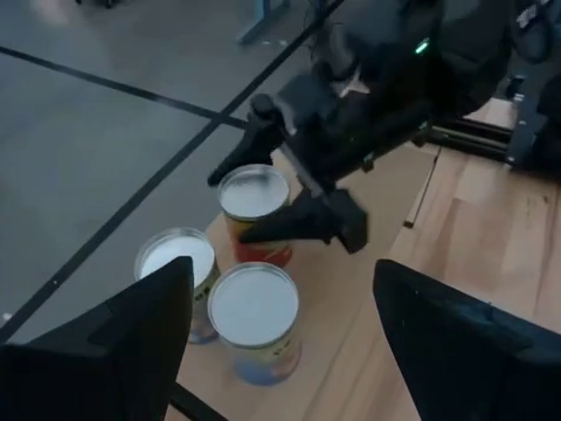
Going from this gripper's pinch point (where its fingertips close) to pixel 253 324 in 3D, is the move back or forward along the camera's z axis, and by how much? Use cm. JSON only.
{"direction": "forward", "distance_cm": 16.0}

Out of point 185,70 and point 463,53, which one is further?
point 185,70

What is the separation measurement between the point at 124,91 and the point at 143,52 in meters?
0.52

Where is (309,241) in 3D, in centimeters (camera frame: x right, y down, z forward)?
(3.1, 3.5, 42.7)

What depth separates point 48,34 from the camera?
3.14m

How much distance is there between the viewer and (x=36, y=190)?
192.5 cm

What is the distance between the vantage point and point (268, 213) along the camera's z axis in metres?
0.33

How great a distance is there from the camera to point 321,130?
311 mm

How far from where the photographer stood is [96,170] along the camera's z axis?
2003mm

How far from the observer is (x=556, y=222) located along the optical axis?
60.5cm

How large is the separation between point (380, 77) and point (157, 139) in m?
2.02

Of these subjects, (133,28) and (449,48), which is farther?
(133,28)

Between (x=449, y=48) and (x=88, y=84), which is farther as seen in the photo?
(x=88, y=84)

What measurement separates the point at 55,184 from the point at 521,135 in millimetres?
2061

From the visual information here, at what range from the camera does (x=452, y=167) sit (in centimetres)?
69.4

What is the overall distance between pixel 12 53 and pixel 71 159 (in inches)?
67.63

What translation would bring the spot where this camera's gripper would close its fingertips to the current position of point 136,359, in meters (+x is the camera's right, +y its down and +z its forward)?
(-0.029, 0.006, -0.045)

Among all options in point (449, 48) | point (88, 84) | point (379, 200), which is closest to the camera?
point (449, 48)

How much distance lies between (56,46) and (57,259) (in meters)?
2.23

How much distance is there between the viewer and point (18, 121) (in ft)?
7.71

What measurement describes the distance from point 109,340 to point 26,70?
3489 mm

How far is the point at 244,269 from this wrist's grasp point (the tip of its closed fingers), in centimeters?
19.4

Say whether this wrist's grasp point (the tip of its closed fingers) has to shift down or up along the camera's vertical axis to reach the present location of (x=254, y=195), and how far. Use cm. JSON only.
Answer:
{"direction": "up", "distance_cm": 3.3}

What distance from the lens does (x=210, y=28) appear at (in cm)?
297.2

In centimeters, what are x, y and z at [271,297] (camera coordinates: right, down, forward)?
(-0.7, 6.5, 28.3)

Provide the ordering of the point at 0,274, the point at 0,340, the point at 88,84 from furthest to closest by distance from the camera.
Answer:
1. the point at 88,84
2. the point at 0,274
3. the point at 0,340

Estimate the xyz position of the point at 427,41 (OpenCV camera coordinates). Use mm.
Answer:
(107, -124, 284)
